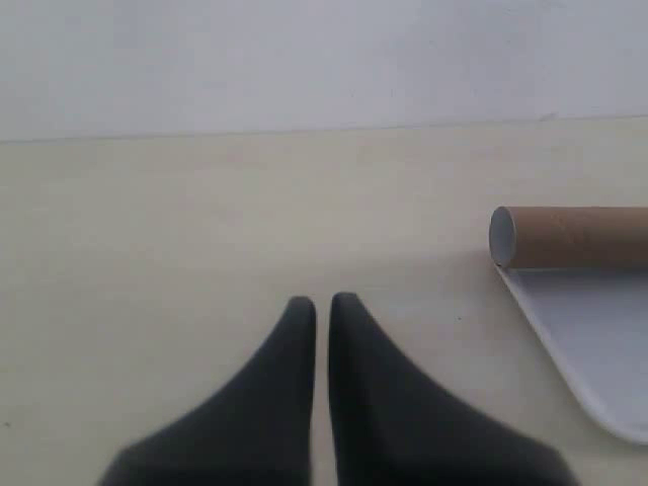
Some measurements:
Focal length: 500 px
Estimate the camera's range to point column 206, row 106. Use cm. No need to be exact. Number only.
64
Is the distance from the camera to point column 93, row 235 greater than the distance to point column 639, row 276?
yes
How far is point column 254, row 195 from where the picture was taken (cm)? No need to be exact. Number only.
53
